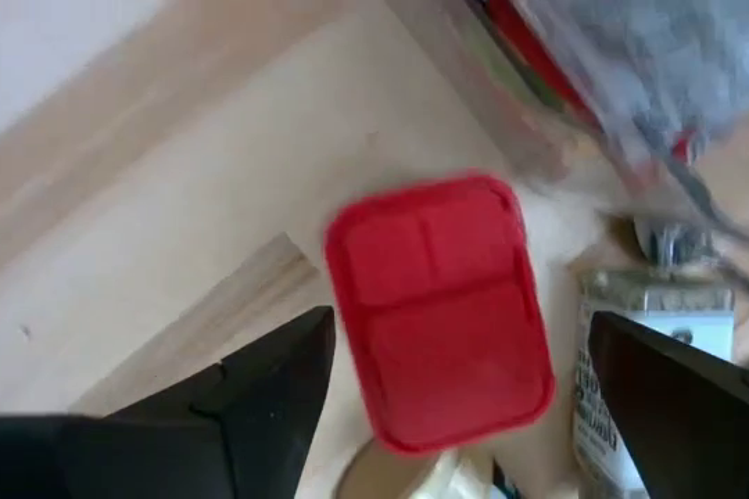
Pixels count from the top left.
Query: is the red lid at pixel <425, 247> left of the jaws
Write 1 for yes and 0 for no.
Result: 1
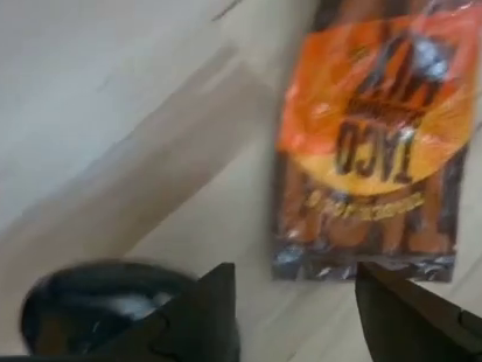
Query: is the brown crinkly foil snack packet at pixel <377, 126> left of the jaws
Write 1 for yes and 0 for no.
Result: 0
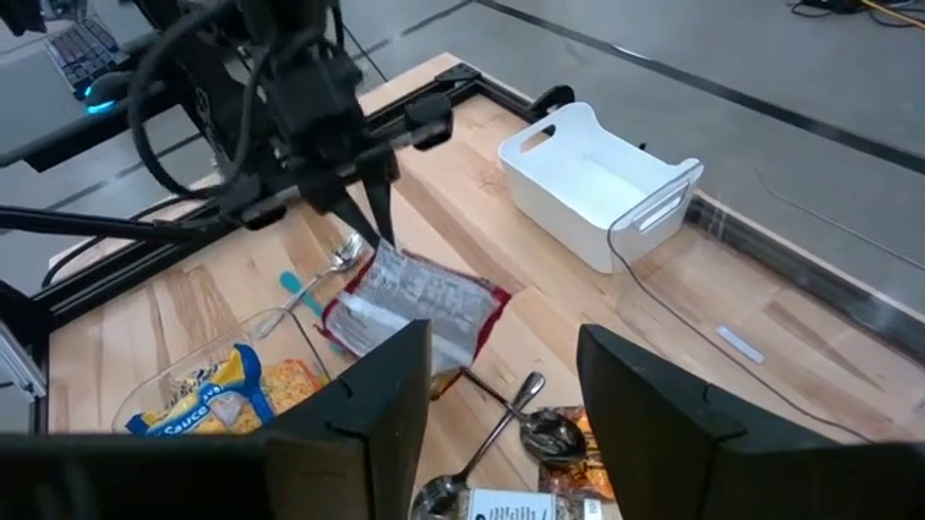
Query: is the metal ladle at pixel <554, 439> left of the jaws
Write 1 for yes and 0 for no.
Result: 0
